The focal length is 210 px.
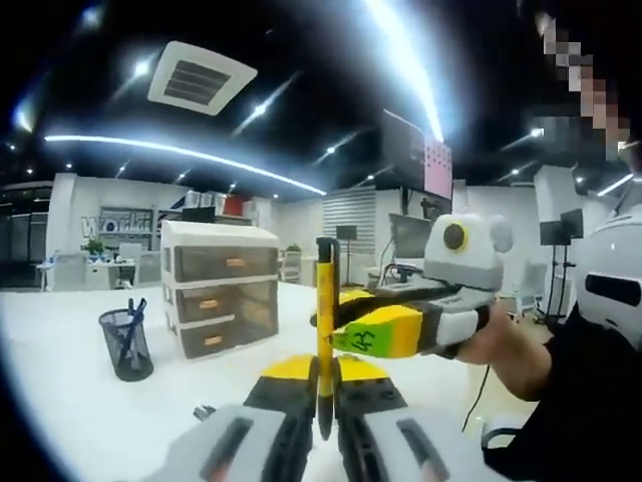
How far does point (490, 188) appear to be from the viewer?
11.650ft

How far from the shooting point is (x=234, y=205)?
16.816ft

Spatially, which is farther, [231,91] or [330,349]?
[231,91]

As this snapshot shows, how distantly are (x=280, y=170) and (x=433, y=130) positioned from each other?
325.3 cm

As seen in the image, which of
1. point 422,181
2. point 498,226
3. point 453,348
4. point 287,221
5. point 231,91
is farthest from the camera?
point 287,221

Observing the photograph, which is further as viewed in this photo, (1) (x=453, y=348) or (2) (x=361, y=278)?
(2) (x=361, y=278)

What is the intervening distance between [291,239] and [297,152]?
2913mm

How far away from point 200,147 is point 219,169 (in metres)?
1.14

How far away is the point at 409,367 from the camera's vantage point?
1.056 feet

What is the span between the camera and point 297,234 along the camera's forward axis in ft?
19.66

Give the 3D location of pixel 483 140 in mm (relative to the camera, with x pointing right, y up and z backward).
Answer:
(2554, 1863, -2340)

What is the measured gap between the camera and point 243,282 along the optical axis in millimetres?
380

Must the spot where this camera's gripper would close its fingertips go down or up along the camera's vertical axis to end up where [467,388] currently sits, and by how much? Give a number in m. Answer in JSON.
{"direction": "down", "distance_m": 0.156}

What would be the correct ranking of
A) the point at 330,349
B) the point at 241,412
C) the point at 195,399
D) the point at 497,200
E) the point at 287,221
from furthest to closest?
1. the point at 287,221
2. the point at 497,200
3. the point at 195,399
4. the point at 330,349
5. the point at 241,412

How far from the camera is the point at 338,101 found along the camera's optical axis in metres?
2.17

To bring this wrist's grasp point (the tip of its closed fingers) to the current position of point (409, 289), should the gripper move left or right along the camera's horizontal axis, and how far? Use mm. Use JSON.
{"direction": "right", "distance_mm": 66}

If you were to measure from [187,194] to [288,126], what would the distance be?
3182mm

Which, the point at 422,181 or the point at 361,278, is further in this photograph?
the point at 361,278

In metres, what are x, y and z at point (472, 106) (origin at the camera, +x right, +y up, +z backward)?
(1.899, 1.906, -1.712)

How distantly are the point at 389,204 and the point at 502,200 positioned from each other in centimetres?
286.6

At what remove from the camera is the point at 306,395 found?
7.2 cm

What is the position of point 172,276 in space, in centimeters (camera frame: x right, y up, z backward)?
(-25.5, -3.6, -28.4)

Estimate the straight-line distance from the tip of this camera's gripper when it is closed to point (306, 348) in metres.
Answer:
0.32

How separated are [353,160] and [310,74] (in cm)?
236.1

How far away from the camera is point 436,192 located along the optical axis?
1.00 meters

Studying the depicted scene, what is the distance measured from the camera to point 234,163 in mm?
3562

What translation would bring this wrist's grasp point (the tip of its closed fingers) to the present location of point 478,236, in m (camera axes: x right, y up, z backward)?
(0.124, 0.065, -0.011)
